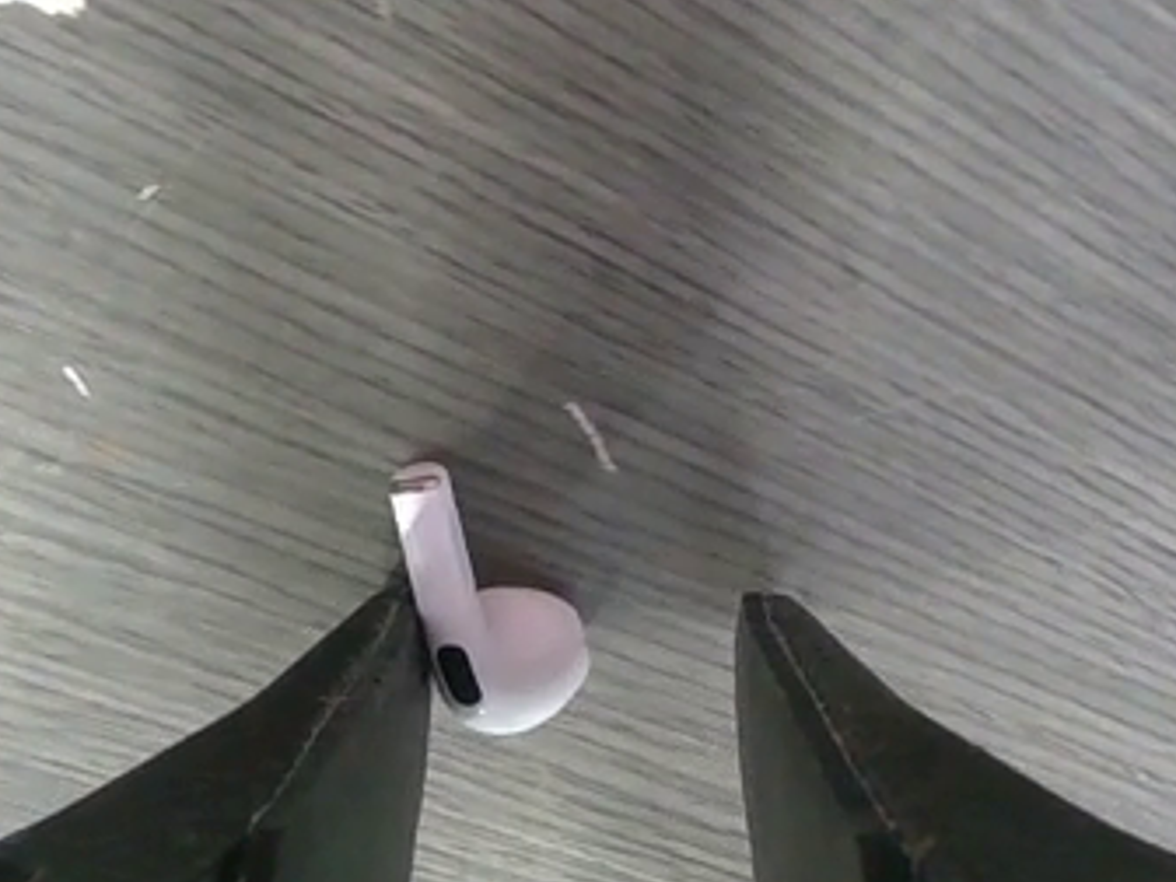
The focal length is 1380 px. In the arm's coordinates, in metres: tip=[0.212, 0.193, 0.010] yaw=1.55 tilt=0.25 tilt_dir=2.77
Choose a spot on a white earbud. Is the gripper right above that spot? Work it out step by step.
White earbud: pixel (505, 645)
Where the gripper would land: (580, 618)
Gap right in the picture ≈ -0.008 m
Gap up in the picture ≈ -0.001 m
Picture right, in the arm's axes = (cos(yaw), sin(yaw)) = (cos(1.55), sin(1.55)) = (0.021, 1.000)
Picture up, in the arm's axes = (-sin(yaw), cos(yaw)) = (-1.000, 0.021)
Move = gap right * picture right + gap up * picture up = -0.008 * (0.021, 1.000) + (-0.001) * (-1.000, 0.021) = (0.001, -0.008) m
Target = tip + move = (0.212, 0.193) + (0.001, -0.008) = (0.213, 0.185) m
Length of the move = sqrt(0.001^2 + (-0.008)^2) = 0.008 m
Lined up (within 0.02 m)? 0.008 < 0.02, so yes
